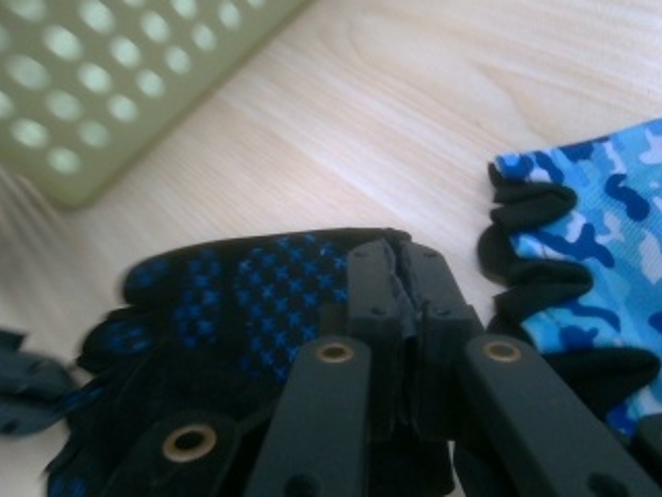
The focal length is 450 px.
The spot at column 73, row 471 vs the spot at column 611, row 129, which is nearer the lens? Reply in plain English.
Looks like the spot at column 73, row 471.
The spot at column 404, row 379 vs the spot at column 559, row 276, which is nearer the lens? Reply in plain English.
Looks like the spot at column 404, row 379.
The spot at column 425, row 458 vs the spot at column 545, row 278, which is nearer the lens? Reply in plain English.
Looks like the spot at column 425, row 458.
